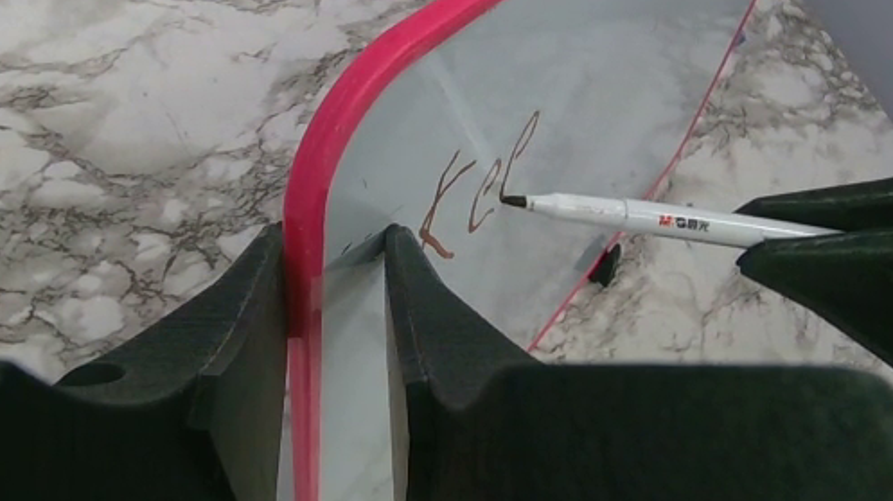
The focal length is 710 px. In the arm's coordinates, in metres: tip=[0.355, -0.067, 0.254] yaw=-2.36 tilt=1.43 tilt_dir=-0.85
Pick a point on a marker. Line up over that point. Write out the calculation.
Marker: pixel (629, 216)
Going straight down, the gripper lands at: (338, 243)
Error right in the picture ≈ 0.098 m
Error up in the picture ≈ 0.032 m
Picture right, in the arm's axes = (cos(yaw), sin(yaw)) = (cos(-2.36), sin(-2.36)) = (-0.710, -0.704)
Picture up, in the arm's axes = (-sin(yaw), cos(yaw)) = (0.704, -0.710)
Move = error right × picture right + error up × picture up = 0.098 × (-0.710, -0.704) + 0.032 × (0.704, -0.710) = (-0.047, -0.092) m
New position = tip + move = (0.355, -0.067) + (-0.047, -0.092) = (0.308, -0.159) m
Distance to move = √((-0.047)² + (-0.092)²) = 0.103 m
Lined up before moving (within 0.02 m)? 0.103 ≥ 0.02, so no
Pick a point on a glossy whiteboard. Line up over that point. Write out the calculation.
Glossy whiteboard: pixel (563, 72)
Going straight down, the gripper lands at: (338, 243)
Error right in the picture ≈ 0.060 m
Error up in the picture ≈ 0.056 m
Picture right, in the arm's axes = (cos(yaw), sin(yaw)) = (cos(-2.36), sin(-2.36)) = (-0.710, -0.704)
Picture up, in the arm's axes = (-sin(yaw), cos(yaw)) = (0.704, -0.710)
Move = error right × picture right + error up × picture up = 0.060 × (-0.710, -0.704) + 0.056 × (0.704, -0.710) = (-0.003, -0.082) m
New position = tip + move = (0.355, -0.067) + (-0.003, -0.082) = (0.352, -0.149) m
Distance to move = √((-0.003)² + (-0.082)²) = 0.082 m
Lined up before moving (within 0.02 m)? 0.082 ≥ 0.02, so no
